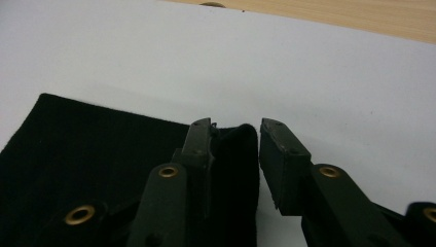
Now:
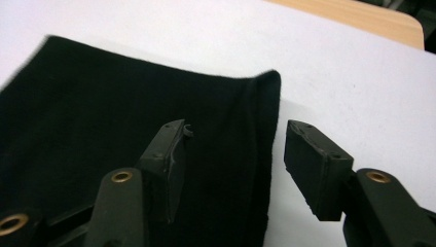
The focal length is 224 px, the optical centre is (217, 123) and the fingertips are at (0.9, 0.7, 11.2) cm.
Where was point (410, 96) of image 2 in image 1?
out of view
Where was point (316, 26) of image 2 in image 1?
[323, 37]
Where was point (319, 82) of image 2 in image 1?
[326, 112]
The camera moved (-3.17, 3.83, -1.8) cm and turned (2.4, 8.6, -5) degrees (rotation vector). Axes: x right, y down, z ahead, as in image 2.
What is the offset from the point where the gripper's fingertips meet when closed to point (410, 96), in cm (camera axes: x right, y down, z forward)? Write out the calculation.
Match in image 1: out of view, so can't triangulate
Estimated depth ≈ 18.1 cm
Right of the camera ≈ 15.8 cm
Down from the camera ≈ -2.2 cm
From the fingertips = (right, down, depth) - fingertips = (15.8, -2.2, 18.1) - (0.9, 0.7, 11.2) = (14.9, -2.9, 6.9) cm
If I closed now, would that point be between the fingertips? no
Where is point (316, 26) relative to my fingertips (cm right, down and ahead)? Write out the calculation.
Match in image 1: (323, 37)
Lens distortion: small
With the camera's turn undone = (323, 37) rotated by (-2.4, -8.6, 5) degrees = (289, 60)
Parallax in y = 60 - 26 = 34 px
Pixels from centre = 60 - 123 = -63 px
Depth = (focal length × move down - pixels from centre × move ahead) / parallax = (224 × 3.83 - (-63) × (-1.8)) / 34 = (857.92 - 113.4) / 34 = 744.52 / 34 = 21.9 cm
Right of the camera = (x - centre x) × depth / focal length = (316 - 217) × 21.9 / 224 = 9.7 cm
Down from the camera = (y - centre y) × depth / focal length = (26 - 123) × 21.9 / 224 = -9.5 cm
From the fingertips = (right, down, depth) - fingertips = (9.7, -9.5, 21.9) - (0.9, 0.7, 11.2) = (8.8, -10.2, 10.7) cm
If I closed now, would that point be between the fingertips? no
